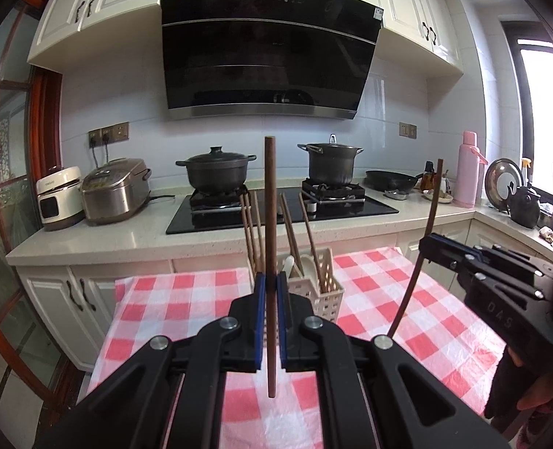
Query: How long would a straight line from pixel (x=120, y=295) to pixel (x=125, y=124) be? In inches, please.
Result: Around 33.4 in, point to point.
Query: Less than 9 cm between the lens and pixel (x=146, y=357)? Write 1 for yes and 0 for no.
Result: 1
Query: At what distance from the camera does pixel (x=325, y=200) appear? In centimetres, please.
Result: I'd say 83.3 cm.
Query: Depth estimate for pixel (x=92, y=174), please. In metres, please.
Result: Depth: 0.626 m.
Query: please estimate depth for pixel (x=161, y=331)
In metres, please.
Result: 0.369 m.
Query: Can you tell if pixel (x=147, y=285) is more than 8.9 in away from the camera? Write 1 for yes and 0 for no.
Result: 1
